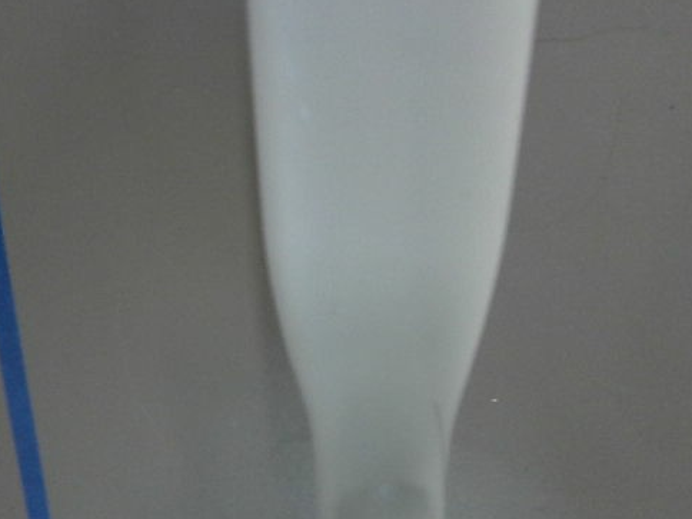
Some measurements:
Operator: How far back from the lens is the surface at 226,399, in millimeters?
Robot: roughly 278 mm
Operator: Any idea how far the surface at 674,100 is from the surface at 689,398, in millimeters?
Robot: roughly 125 mm
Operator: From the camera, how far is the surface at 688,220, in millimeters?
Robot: roughly 258 mm
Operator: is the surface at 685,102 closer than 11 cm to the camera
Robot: no
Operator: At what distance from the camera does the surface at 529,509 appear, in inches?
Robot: roughly 11.8 in
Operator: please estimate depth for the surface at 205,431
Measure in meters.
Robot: roughly 0.283 m
